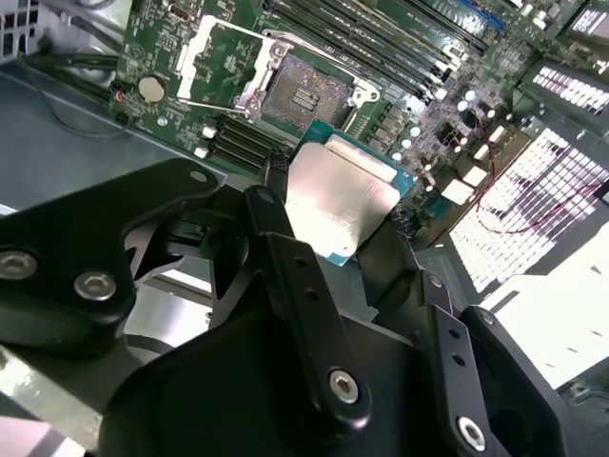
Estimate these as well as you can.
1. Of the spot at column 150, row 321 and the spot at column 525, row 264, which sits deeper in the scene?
The spot at column 150, row 321.
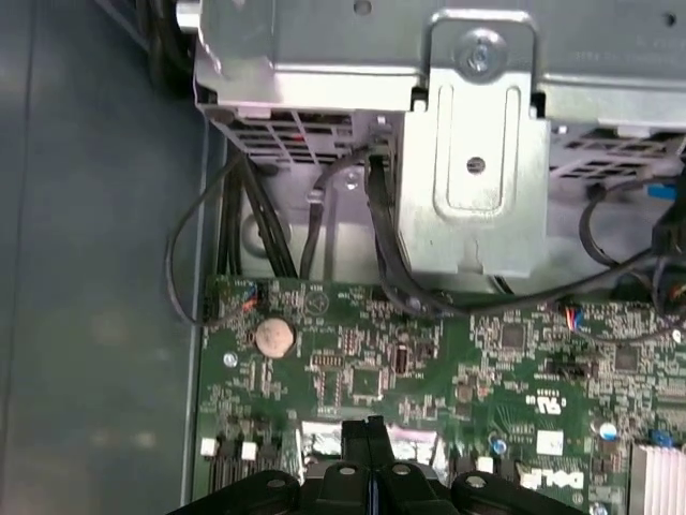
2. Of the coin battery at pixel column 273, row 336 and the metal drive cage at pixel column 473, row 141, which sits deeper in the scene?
The coin battery.
